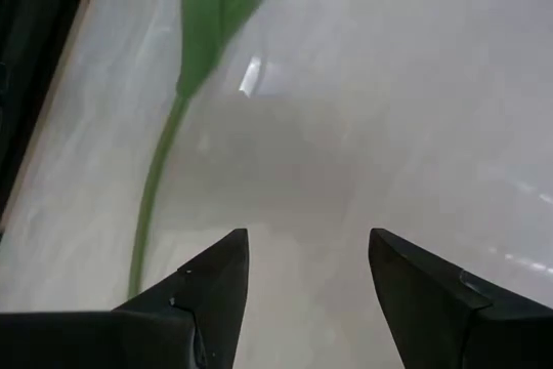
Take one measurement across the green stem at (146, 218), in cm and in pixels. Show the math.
Actual span ≈ 9.3 cm
Opposite edges: (128, 292), (179, 94)
Span in the image = √((179 - 128)² + (292 - 94)²) = 204 px
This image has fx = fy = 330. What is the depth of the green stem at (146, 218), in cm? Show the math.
Distance from the camera = focal length · actual span / span in the image = 330 · 9.3 / 204 = 15.0 cm
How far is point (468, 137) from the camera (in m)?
0.148
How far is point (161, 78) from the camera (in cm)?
13.7
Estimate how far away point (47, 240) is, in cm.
14.6
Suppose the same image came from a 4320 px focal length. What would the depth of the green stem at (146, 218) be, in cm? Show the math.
Distance from the camera = focal length · actual span / span in the image = 4320 · 9.3 / 204 = 196.9 cm
